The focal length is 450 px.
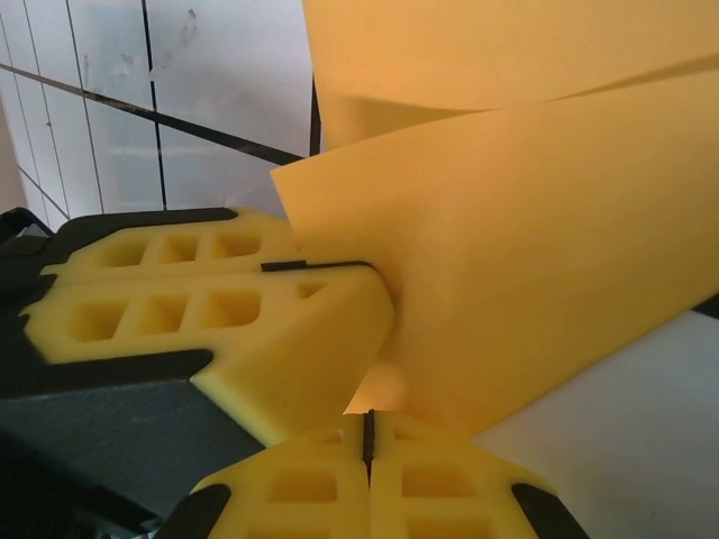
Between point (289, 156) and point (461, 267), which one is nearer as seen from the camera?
point (461, 267)

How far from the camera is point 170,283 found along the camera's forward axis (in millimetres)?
84

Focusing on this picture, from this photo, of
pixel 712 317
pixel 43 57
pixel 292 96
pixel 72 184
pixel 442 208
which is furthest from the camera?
pixel 72 184

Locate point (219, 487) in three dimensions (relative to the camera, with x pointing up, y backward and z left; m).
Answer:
(-0.030, -0.063, 0.020)

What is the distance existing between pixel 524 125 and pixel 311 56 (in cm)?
4.8

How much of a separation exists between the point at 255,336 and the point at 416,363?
0.04m

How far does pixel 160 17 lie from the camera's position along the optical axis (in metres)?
0.15

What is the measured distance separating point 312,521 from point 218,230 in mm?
63

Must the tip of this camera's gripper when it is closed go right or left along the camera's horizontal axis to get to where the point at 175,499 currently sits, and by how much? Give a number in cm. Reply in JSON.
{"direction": "left", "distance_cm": 3.7}

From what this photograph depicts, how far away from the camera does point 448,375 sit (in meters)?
0.09

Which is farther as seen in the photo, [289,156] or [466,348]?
[289,156]

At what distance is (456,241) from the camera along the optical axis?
7.7 centimetres

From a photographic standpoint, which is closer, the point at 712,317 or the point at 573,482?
the point at 712,317

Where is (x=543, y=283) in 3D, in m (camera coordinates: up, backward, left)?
(-0.001, -0.069, -0.029)

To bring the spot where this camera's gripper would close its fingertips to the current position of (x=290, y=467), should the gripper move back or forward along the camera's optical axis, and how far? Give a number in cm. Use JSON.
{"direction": "back", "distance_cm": 2.3}

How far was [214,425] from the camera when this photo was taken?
7.2cm

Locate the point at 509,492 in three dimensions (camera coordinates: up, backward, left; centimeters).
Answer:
(-3.0, -6.0, -2.1)

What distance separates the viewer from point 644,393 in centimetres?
6.5

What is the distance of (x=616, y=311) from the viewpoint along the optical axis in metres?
0.06

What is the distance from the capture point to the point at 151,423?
7.0 cm

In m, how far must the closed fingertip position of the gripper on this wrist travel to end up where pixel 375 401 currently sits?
0.01

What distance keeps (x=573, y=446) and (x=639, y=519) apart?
13 mm

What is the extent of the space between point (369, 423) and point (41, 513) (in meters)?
0.07

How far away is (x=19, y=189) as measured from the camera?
19.47 inches

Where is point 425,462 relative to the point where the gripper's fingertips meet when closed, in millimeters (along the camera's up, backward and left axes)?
(5, 23, -8)

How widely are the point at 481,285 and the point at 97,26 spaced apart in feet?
0.70

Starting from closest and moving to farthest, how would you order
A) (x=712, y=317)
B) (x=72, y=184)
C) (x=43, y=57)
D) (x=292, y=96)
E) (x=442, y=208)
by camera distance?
(x=712, y=317), (x=442, y=208), (x=292, y=96), (x=43, y=57), (x=72, y=184)
